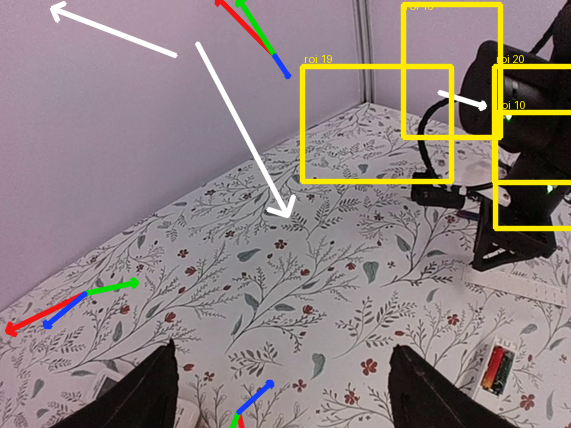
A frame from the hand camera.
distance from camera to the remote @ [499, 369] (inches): 7.9
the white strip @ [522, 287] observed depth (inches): 10.9
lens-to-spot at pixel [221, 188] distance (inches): 21.1
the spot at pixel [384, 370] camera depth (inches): 9.9
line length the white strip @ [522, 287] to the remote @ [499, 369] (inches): 5.0
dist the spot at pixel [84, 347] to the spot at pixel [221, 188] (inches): 13.6
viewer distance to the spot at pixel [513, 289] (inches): 11.0
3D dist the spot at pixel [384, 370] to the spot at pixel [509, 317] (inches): 6.1
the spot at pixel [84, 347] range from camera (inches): 12.1
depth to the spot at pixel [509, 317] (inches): 10.0
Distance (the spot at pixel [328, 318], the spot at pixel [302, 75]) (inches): 20.7
